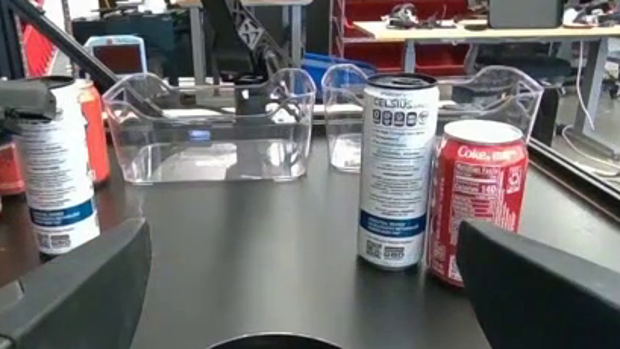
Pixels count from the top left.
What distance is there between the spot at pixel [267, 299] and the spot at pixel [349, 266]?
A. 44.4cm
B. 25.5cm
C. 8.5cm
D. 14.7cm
C
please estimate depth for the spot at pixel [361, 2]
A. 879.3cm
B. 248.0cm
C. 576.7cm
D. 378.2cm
D
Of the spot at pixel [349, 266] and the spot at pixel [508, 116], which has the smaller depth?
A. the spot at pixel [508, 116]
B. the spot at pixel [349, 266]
B
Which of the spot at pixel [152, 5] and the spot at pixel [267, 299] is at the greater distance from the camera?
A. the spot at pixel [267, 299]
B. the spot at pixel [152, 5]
B
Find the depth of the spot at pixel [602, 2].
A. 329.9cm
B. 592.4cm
A
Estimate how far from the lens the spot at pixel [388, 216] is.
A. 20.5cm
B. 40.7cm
B
